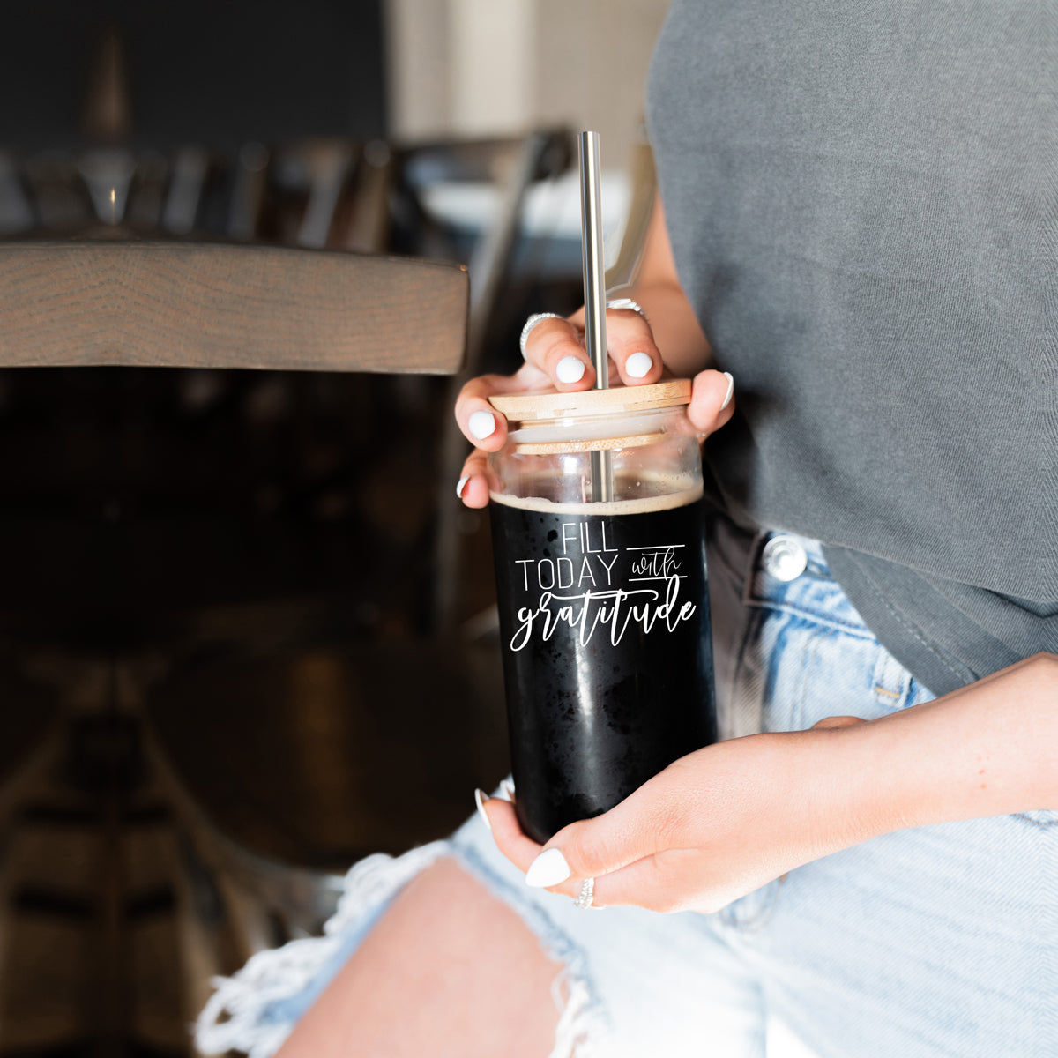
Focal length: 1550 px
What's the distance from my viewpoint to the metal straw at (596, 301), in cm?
58.3

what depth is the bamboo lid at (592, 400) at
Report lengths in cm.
55.0

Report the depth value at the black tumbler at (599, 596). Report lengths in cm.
57.9

